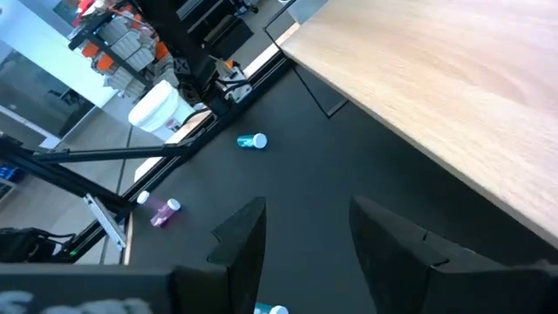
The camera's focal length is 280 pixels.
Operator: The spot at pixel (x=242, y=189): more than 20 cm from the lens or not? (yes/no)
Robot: yes
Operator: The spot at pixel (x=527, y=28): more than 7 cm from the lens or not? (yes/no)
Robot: yes
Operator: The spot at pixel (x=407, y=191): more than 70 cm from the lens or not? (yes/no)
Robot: no
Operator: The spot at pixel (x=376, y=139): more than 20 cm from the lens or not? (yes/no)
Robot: yes
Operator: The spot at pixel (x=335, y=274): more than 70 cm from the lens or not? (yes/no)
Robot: no
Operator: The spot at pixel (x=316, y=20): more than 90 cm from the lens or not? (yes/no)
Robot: no
